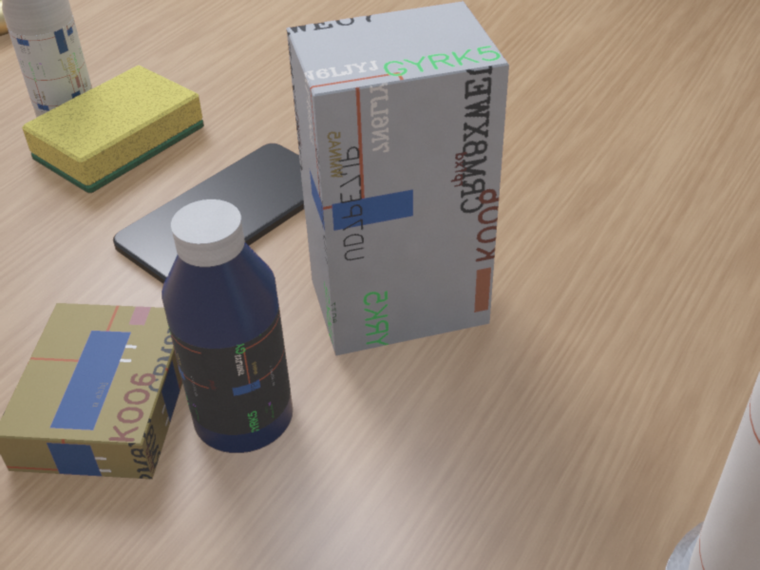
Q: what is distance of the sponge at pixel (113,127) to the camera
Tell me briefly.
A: I'd say 25 inches.
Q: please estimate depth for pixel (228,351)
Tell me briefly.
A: I'd say 17 inches.
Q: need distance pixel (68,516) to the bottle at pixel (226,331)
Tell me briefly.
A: My estimate is 5 inches.
